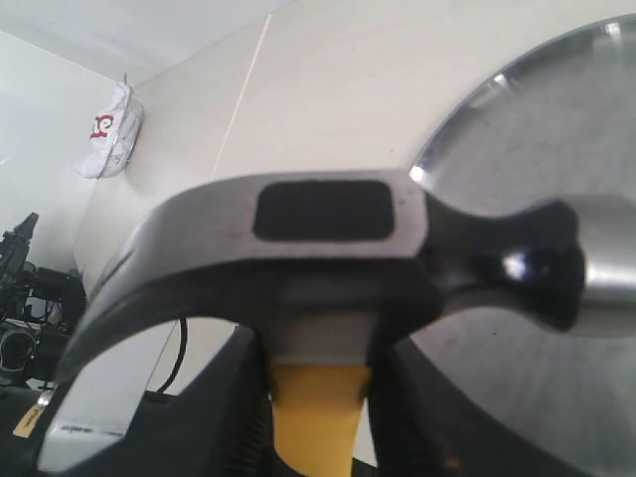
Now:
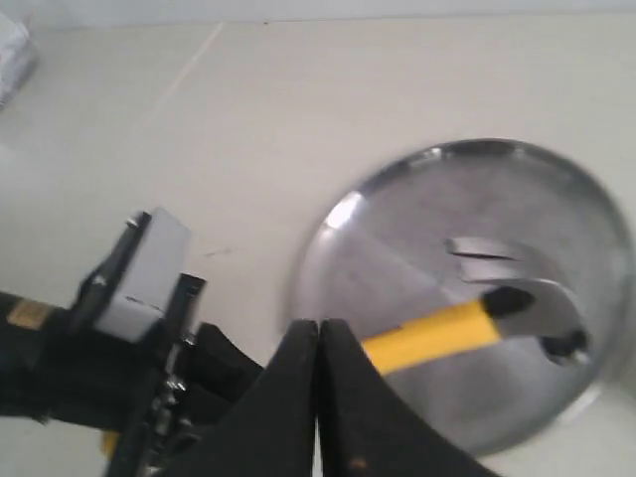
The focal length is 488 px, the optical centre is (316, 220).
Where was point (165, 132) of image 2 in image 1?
[237, 147]
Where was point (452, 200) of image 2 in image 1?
[538, 135]
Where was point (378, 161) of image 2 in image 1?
[439, 112]
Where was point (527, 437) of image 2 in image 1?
out of view
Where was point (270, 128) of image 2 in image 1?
[324, 111]
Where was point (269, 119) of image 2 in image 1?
[322, 102]
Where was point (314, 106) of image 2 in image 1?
[362, 71]
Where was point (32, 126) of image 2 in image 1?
[145, 173]
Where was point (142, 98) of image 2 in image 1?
[216, 119]
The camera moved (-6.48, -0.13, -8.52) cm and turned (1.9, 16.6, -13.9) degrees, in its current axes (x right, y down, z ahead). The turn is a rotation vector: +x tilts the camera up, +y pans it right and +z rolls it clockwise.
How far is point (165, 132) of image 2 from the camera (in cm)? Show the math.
In image 1: (237, 147)
Lens distortion: small
Corrected for the turn = (237, 147) rotated by (-1.9, -16.6, 13.9) degrees = (103, 121)
Disparity in x = 103 - 165 = -62 px
Pixels from centre = 103 - 316 = -213 px
Depth = (focal length · move right - pixels from centre · move ahead) / disparity = (488 · (-6.48) - (-213) · (-8.52)) / (-62) = (-3162.24 - 1814.76) / (-62) = -4977 / (-62) = 80.3 cm
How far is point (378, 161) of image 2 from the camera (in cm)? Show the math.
In image 1: (439, 112)
Lens distortion: small
Corrected for the turn = (439, 112) rotated by (-1.9, -16.6, 13.9) degrees = (315, 147)
Disparity in x = 315 - 378 = -63 px
Pixels from centre = 315 - 316 = -1 px
Depth = (focal length · move right - pixels from centre · move ahead) / disparity = (488 · (-6.48) - (-1) · (-8.52)) / (-63) = (-3162.24 - 8.52) / (-63) = -3170.76 / (-63) = 50.3 cm
